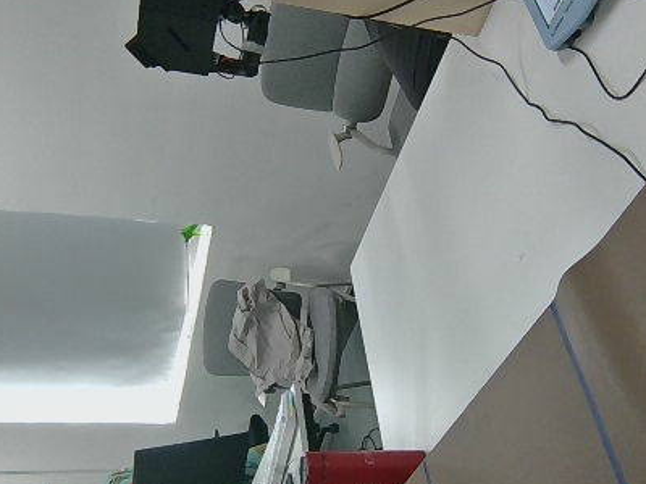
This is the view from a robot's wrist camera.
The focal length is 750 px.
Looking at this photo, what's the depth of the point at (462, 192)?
Roughly 1.274 metres from the viewpoint.

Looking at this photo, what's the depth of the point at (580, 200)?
Roughly 0.949 metres from the viewpoint.

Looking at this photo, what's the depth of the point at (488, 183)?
Roughly 1.187 metres from the viewpoint.

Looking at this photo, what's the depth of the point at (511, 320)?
Roughly 1.090 metres from the viewpoint.

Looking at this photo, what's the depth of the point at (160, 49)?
Roughly 1.219 metres from the viewpoint.

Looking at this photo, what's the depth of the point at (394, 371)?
Roughly 1.512 metres from the viewpoint.

